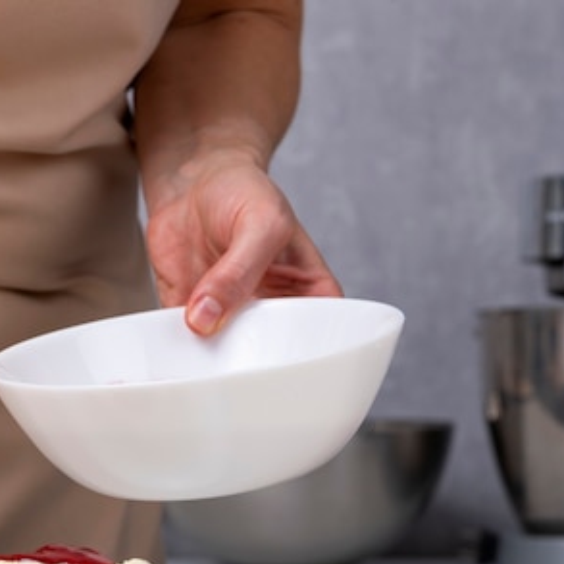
length the white ceramic bowl at (201, 395) please
Measure in m. Digits only. -> 0.16
Depth to the white ceramic bowl at (201, 395), please. Measure in m. Digits only. -> 1.09
